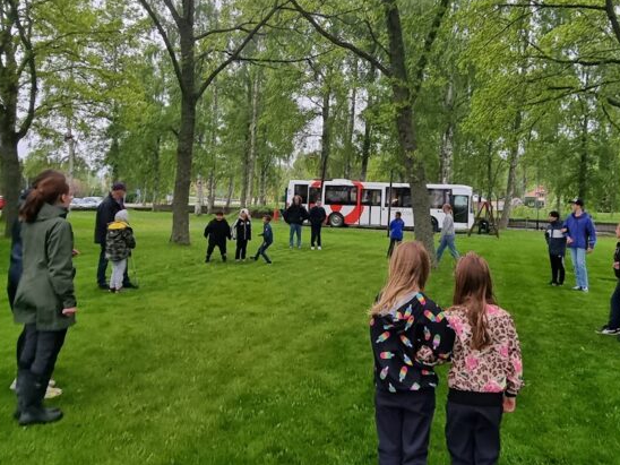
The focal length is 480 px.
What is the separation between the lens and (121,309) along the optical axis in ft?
26.9

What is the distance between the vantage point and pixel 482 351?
2639mm

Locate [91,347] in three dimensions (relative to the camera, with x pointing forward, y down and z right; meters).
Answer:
(6.30, 1.31, -2.52)

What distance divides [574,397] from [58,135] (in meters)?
20.2

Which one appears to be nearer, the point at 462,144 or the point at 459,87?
the point at 459,87

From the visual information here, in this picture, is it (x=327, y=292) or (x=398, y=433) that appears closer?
(x=398, y=433)

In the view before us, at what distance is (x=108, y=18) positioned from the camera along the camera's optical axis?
17491 millimetres

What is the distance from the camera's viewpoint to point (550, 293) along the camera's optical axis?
923 cm

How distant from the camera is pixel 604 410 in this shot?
4311 mm

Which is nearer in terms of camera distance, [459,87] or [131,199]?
[459,87]

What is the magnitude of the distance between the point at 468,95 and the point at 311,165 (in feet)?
58.9

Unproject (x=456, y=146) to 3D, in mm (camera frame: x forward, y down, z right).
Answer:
(32759, -6175, 10558)

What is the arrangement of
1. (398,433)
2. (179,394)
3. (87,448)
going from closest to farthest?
(398,433)
(87,448)
(179,394)

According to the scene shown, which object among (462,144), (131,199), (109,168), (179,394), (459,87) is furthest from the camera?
(131,199)

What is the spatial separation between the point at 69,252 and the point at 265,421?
2.13 m

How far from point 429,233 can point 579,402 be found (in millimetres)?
6063

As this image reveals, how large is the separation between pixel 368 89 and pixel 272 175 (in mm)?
27097

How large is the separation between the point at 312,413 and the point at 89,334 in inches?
146

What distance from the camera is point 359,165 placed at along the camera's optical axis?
118ft

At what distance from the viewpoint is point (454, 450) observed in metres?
2.74

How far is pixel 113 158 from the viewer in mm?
46342

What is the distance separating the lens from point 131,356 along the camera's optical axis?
19.7ft

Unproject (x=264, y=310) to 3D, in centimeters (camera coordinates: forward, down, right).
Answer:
(809, 121, -67)
